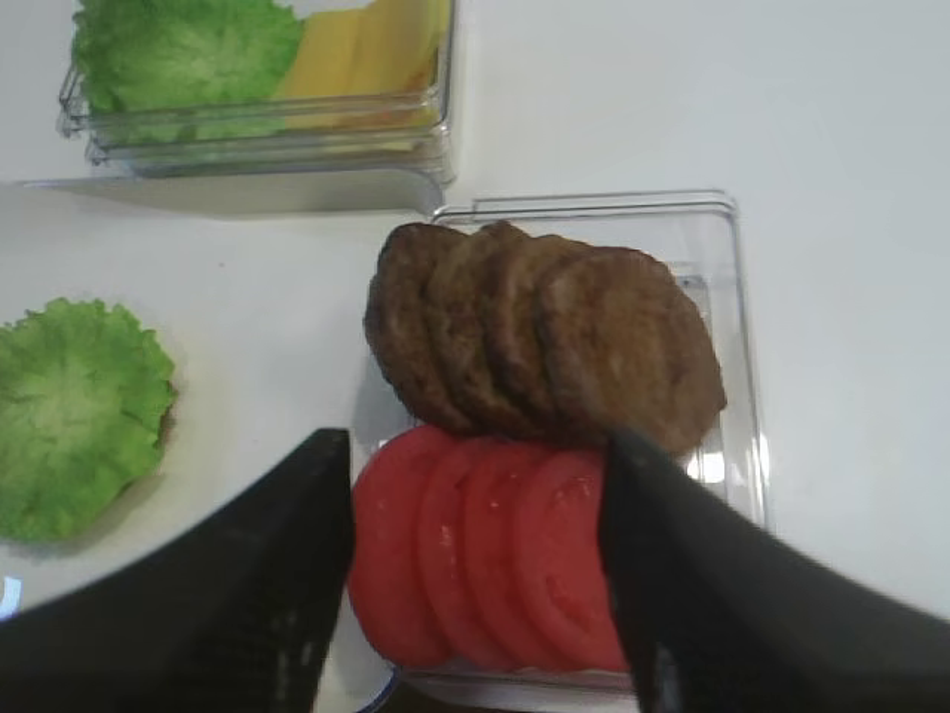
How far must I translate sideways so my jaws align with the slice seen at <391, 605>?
Just about 1.1 in left.

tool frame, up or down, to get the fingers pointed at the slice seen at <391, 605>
Move the gripper down.

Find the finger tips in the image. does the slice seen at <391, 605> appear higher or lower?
In the image, the slice seen at <391, 605> appears lower than the finger tips.

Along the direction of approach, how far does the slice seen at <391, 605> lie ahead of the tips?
Roughly 3.3 in ahead of the tips.

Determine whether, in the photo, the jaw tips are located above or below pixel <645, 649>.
The jaw tips appear above pixel <645, 649> in the photo.

